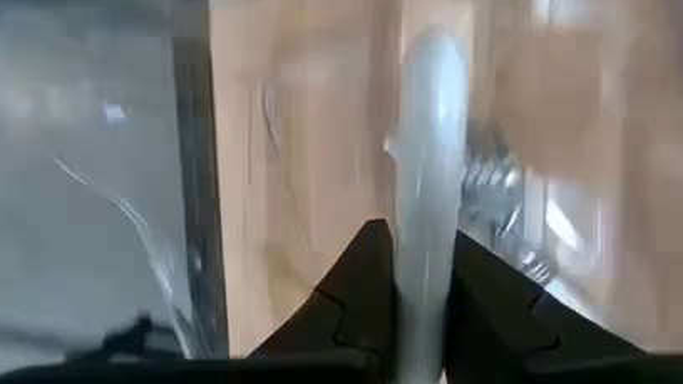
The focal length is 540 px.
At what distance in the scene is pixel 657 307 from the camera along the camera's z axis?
0.21 m

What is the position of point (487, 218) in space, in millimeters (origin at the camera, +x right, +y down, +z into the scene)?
(63, 11, 229)

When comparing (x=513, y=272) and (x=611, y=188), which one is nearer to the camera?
(x=513, y=272)

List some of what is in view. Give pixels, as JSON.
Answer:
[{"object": "white-handled utensil", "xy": [431, 116]}]

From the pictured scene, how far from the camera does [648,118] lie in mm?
197

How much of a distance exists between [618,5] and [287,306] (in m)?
0.20

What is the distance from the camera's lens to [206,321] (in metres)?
0.30

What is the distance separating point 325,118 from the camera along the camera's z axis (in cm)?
24.8

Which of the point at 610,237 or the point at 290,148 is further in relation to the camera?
the point at 290,148

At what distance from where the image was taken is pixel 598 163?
0.21 meters

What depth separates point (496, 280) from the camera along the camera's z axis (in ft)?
0.26

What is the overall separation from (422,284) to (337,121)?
0.17 metres

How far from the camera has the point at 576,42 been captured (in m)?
0.20

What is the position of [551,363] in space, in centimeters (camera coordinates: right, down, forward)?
(2.2, 1.8, 5.7)

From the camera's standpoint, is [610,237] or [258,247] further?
[258,247]

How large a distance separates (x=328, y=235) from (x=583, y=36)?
141 millimetres

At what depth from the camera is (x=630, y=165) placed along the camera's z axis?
20.3cm

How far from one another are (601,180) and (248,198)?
0.532 ft
